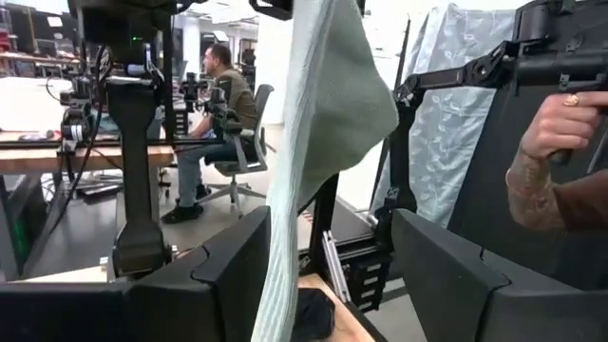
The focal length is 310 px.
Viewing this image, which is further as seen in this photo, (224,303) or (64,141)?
(64,141)

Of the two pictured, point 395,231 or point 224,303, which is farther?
point 395,231

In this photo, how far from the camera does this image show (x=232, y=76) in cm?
248.2

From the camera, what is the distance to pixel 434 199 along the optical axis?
91.17 inches

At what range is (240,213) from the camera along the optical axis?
113.23 inches

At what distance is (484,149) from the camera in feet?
6.684

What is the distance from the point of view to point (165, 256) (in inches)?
21.94

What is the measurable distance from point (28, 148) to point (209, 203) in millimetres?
1723

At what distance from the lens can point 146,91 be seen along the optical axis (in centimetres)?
49.8

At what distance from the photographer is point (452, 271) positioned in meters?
0.071

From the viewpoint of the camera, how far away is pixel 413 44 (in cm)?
236.4

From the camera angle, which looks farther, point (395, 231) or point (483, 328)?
point (395, 231)

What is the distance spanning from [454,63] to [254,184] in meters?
2.180

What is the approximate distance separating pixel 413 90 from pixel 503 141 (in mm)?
1558

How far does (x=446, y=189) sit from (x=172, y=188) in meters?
2.480

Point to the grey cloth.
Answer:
(318, 142)

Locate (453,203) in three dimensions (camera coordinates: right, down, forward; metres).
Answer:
(1.069, 0.221, 2.217)

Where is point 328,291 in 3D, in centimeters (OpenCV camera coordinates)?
(5.2, 27.3, 71.2)
